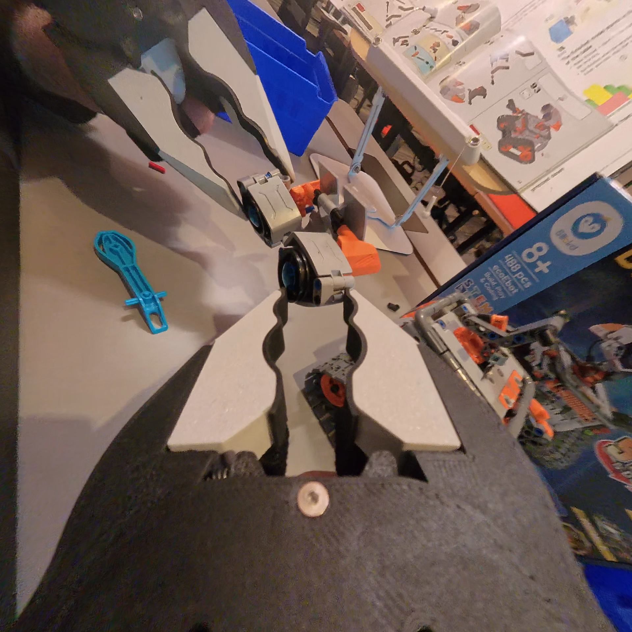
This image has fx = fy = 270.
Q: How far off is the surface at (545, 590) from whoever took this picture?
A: Approx. 0.040m.
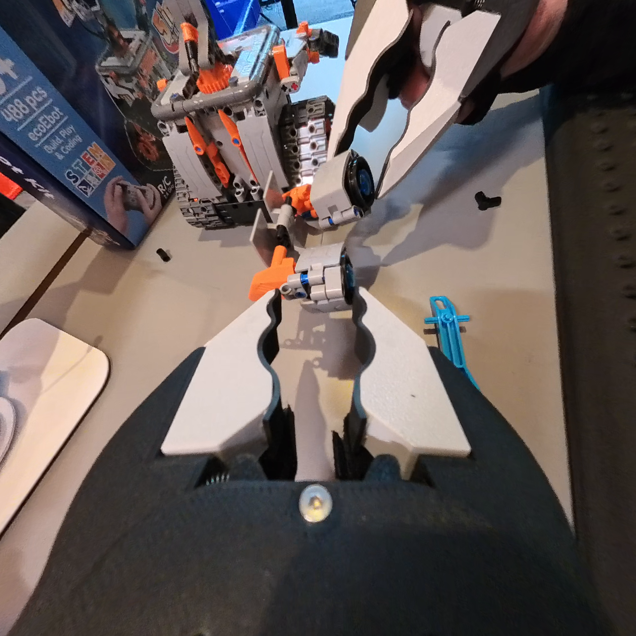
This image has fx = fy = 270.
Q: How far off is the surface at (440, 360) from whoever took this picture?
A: Approx. 0.087m.
